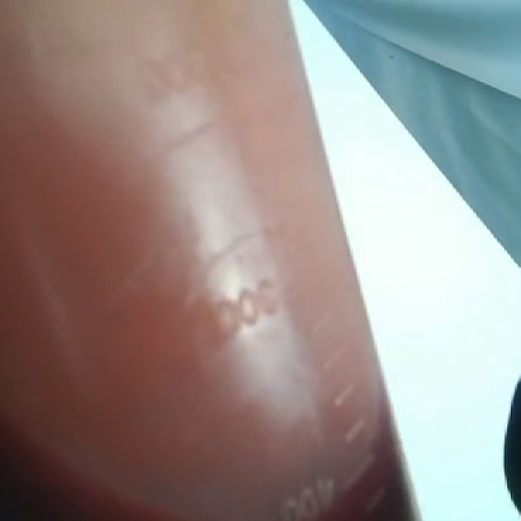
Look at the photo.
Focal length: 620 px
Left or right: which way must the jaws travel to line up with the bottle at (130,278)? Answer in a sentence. To grasp the bottle at (130,278), the jaws have to slide left.
